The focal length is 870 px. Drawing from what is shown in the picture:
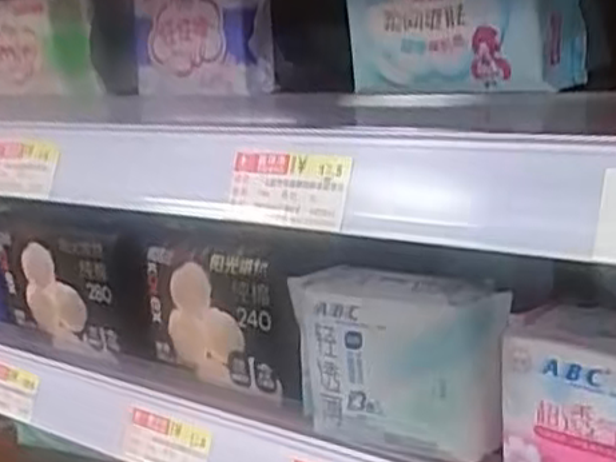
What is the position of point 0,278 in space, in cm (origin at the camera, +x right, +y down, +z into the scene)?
(-20.3, 3.1, 58.7)

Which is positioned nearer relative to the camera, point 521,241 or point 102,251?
point 521,241

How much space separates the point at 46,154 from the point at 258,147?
151 mm

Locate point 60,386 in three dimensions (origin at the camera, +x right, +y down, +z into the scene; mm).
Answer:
(-153, 97, 548)

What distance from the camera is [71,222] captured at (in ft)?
1.698

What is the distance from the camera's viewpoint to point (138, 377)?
0.508 meters

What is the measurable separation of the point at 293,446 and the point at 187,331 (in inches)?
3.56

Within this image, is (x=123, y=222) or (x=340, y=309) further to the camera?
(x=123, y=222)

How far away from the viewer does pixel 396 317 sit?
14.92 inches

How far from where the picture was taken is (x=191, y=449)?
46.4 cm

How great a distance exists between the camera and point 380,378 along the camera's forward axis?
1.276 feet

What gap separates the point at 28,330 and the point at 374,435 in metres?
0.282

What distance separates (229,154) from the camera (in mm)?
395

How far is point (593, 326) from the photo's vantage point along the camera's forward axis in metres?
0.349

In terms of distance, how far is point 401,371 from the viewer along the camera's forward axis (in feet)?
1.247

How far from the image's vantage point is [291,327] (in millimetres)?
423

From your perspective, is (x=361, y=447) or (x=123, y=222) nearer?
(x=361, y=447)

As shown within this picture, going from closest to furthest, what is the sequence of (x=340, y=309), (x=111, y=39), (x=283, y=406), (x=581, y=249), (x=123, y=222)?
(x=581, y=249) → (x=340, y=309) → (x=283, y=406) → (x=123, y=222) → (x=111, y=39)

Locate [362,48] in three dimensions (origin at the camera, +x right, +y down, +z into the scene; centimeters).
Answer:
(3.0, -10.1, 48.1)

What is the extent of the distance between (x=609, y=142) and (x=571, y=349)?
0.301 ft

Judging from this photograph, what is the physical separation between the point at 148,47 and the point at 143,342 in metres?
0.215

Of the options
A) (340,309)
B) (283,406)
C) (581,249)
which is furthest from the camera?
(283,406)

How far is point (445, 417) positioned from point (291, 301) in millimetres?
92
